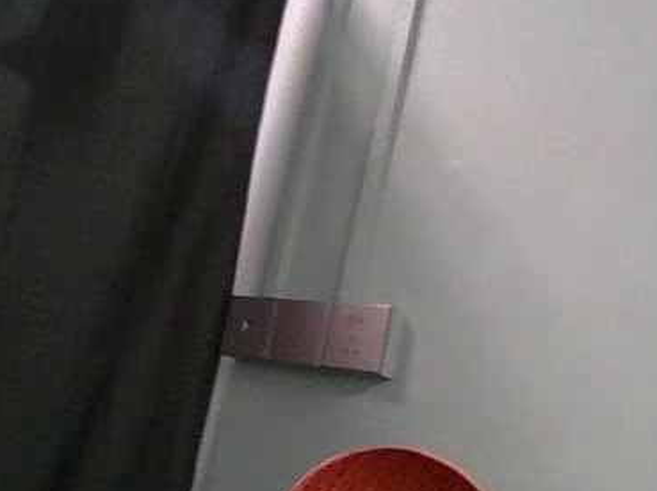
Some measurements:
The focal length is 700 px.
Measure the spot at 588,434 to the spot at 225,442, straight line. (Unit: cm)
The distance is about 48.9 centimeters.
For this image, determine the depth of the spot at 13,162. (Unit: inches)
Close to 33.4 inches.
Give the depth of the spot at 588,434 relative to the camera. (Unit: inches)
Somewhere near 28.3 inches.
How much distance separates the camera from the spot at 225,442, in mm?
966 millimeters.
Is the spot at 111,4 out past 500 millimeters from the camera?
Yes.
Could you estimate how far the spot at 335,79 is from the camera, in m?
It's 1.085 meters away.
